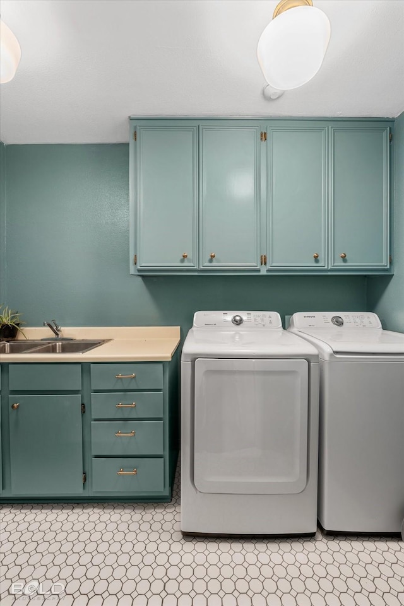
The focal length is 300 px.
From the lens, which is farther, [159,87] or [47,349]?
[47,349]

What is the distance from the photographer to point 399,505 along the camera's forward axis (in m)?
1.51

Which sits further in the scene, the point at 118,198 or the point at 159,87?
the point at 118,198

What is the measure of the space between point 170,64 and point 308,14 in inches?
33.6

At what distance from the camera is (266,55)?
41.3 inches

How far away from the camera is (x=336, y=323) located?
2123 mm

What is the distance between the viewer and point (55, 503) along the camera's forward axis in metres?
1.78

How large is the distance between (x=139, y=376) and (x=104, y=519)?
799 mm

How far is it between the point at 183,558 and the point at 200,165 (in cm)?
222

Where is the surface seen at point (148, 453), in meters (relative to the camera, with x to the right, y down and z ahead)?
(-0.31, 0.87, 1.71)

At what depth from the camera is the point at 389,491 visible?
1500mm

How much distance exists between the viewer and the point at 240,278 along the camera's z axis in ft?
7.70

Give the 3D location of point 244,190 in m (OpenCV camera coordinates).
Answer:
(0.29, -0.76, 2.02)

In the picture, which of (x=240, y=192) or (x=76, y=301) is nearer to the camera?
(x=240, y=192)

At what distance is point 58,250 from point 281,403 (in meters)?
2.01

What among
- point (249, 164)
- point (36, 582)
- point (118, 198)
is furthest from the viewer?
point (118, 198)

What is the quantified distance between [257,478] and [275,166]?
1.89 m

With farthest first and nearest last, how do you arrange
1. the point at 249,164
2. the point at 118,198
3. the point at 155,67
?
the point at 118,198 → the point at 249,164 → the point at 155,67

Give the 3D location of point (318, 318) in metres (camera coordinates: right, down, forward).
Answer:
(0.83, 0.11, 2.14)

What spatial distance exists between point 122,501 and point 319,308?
6.25 ft

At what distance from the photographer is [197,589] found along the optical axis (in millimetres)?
1260

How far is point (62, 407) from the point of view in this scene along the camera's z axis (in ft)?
5.64

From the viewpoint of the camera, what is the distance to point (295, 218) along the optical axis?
2035mm
